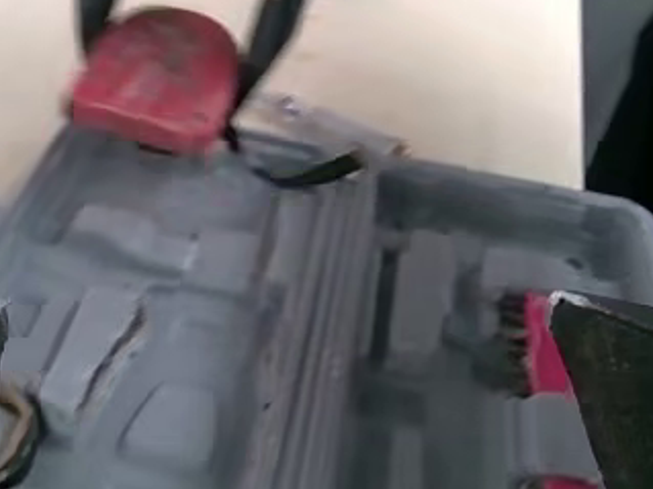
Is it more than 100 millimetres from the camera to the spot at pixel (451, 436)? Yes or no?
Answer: yes
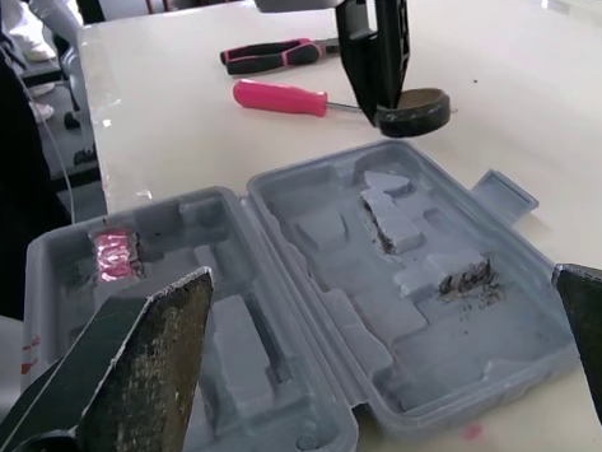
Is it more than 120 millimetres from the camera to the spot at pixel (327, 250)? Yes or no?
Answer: yes
